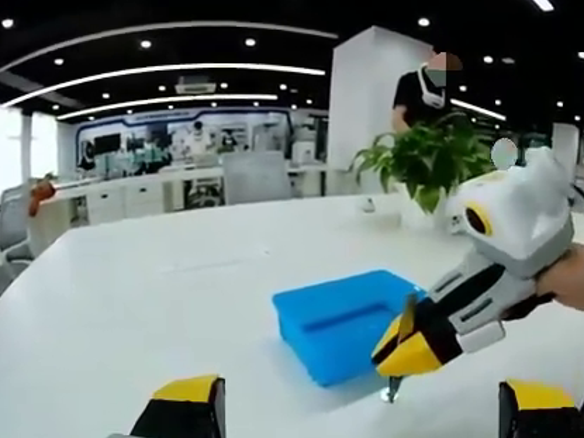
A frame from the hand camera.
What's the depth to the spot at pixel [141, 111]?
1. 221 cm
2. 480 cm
2
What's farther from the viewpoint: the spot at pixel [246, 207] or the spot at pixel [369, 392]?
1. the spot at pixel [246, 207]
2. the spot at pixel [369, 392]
1
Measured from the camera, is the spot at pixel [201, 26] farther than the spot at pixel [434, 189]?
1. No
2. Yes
2
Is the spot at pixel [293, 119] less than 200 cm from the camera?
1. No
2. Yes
1
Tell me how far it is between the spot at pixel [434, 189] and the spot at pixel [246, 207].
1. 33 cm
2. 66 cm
2
